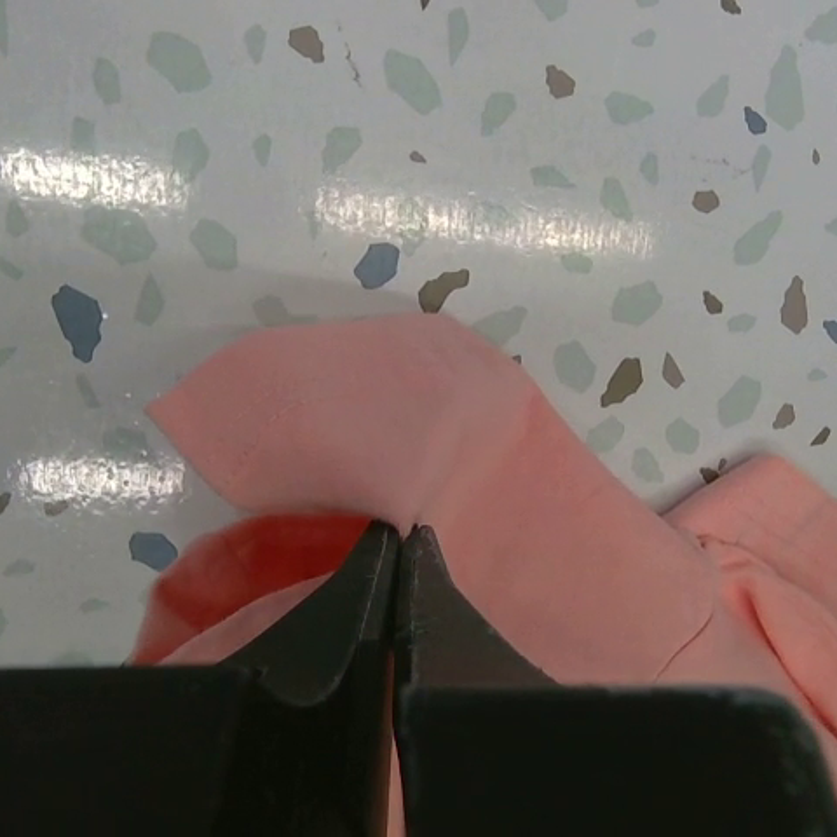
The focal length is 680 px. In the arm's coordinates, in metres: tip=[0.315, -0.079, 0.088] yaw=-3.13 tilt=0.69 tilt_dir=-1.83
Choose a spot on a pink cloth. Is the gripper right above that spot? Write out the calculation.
Pink cloth: at (809, 567)
Where the gripper would land: (359, 455)
Gap right in the picture ≈ 0.178 m
Gap up in the picture ≈ -0.053 m
Picture right, in the arm's axes = (cos(yaw), sin(yaw)) = (cos(-3.13), sin(-3.13)) = (-1.000, -0.012)
Picture up, in the arm's axes = (-sin(yaw), cos(yaw)) = (0.012, -1.000)
Move = gap right × picture right + gap up × picture up = 0.178 × (-1.000, -0.012) + (-0.053) × (0.012, -1.000) = (-0.179, 0.051) m
New position = tip + move = (0.315, -0.079) + (-0.179, 0.051) = (0.136, -0.028) m
Distance to move = √((-0.179)² + 0.051²) = 0.186 m
Lined up (within 0.02 m)? 0.186 ≥ 0.02, so no
